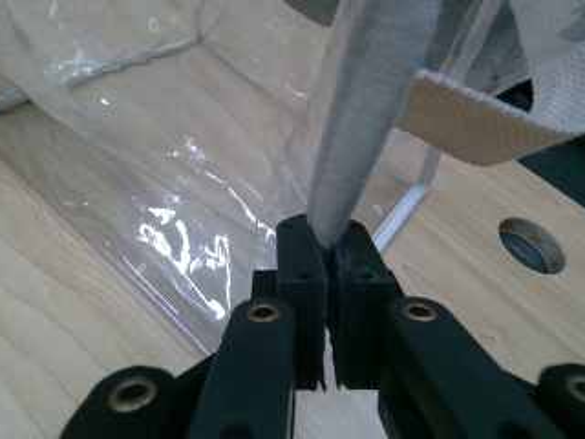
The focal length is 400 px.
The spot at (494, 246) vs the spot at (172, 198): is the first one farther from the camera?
Yes
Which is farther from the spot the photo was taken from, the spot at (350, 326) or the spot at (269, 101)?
Farther: the spot at (269, 101)
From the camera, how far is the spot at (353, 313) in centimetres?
About 7.9 cm.
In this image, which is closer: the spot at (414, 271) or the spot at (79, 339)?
That's the spot at (79, 339).
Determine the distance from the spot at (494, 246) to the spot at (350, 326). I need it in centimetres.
My estimate is 23.2 cm.
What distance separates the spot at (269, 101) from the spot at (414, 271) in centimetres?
I get 17.5 cm.
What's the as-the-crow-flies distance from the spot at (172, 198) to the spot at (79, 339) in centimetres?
About 9.4 cm.
